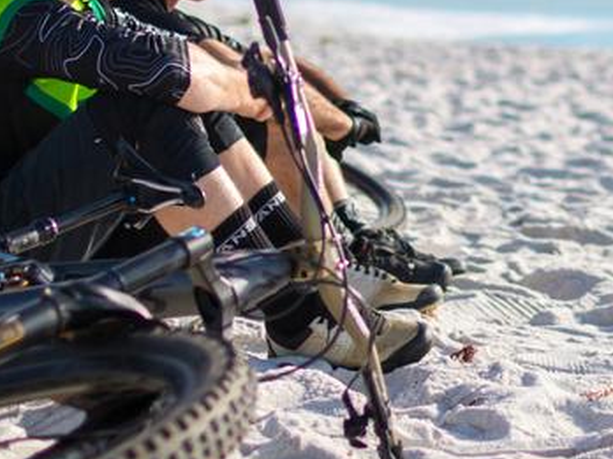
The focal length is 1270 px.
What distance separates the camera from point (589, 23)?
1273 inches

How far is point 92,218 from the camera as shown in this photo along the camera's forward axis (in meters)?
3.20

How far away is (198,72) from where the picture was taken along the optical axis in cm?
325

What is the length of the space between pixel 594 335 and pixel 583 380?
661mm

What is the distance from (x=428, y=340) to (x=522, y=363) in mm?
538

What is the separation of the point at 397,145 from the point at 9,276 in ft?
19.7

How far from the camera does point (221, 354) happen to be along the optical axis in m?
2.26

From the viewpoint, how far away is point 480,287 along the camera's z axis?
16.7 ft

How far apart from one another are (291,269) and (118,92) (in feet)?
2.54

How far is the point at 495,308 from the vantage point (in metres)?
4.83

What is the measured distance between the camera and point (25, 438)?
2.65 meters

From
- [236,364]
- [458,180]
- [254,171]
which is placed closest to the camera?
[236,364]

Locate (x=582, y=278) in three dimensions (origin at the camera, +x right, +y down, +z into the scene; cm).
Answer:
(113, 20, 530)

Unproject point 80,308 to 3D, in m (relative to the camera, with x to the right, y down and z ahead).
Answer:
(-0.41, 0.15, 2.31)

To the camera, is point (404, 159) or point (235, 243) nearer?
point (235, 243)

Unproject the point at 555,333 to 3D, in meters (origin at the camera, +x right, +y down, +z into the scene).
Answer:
(0.89, 0.37, 4.60)

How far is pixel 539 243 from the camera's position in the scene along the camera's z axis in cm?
588

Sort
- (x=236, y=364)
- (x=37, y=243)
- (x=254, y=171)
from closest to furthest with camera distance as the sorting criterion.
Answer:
(x=236, y=364), (x=37, y=243), (x=254, y=171)

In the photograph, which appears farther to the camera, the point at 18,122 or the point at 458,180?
the point at 458,180

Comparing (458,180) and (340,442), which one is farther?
(458,180)

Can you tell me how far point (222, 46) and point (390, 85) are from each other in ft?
28.1

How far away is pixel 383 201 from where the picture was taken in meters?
5.48

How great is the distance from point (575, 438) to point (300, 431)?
0.74 m
